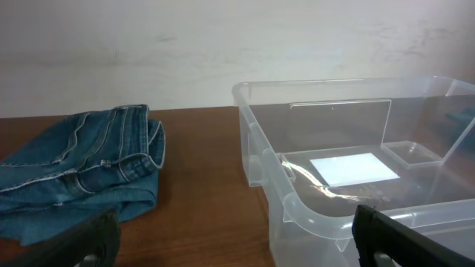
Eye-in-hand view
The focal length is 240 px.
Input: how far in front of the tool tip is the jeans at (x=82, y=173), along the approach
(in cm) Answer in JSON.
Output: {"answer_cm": 16.4}
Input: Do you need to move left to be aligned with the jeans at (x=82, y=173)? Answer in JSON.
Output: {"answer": true}
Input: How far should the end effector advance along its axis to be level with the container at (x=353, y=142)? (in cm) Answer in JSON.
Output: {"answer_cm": 33.3}
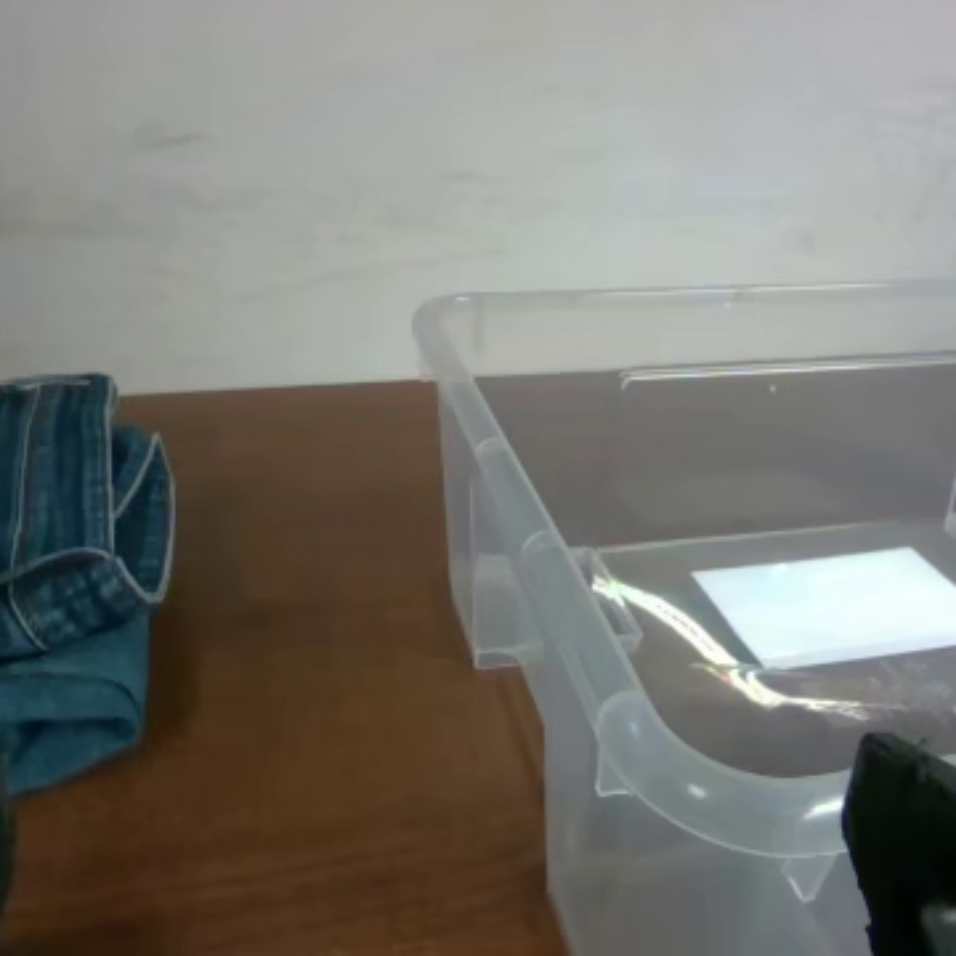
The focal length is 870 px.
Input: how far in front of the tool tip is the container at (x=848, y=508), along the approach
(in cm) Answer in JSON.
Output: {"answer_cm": 33.3}
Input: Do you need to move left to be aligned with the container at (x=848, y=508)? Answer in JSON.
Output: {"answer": false}
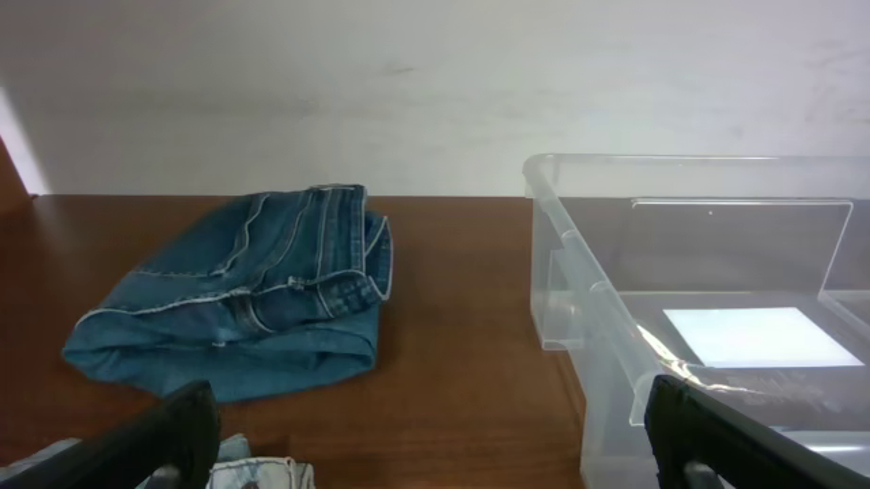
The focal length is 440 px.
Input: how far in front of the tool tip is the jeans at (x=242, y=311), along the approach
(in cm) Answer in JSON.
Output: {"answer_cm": 17.7}
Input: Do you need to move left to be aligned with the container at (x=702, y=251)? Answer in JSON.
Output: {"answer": false}
